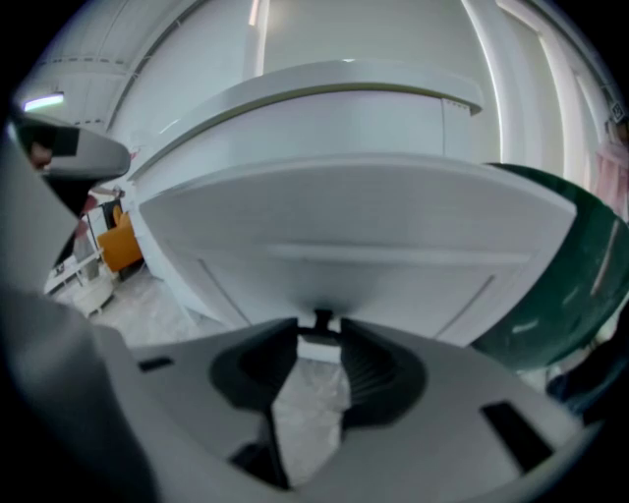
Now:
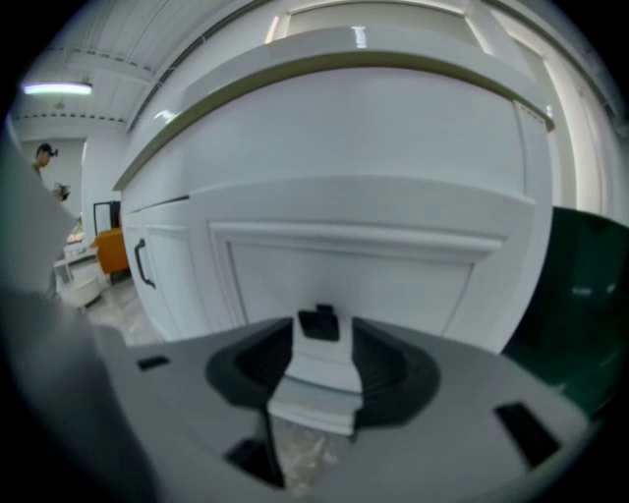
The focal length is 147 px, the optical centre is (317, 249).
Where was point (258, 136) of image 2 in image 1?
[300, 128]
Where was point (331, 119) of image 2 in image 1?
[339, 122]
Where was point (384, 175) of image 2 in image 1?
[364, 148]
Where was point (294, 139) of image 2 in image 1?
[321, 131]
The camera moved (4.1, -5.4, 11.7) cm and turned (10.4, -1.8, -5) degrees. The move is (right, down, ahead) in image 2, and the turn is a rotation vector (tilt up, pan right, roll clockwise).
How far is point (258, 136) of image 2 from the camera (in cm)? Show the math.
In image 1: (300, 128)
Lens distortion: too large to triangulate
Estimated depth ≈ 9.4 cm
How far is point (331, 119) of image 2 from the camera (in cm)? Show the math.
In image 1: (339, 122)
Lens distortion: too large to triangulate
Estimated depth ≈ 7.8 cm
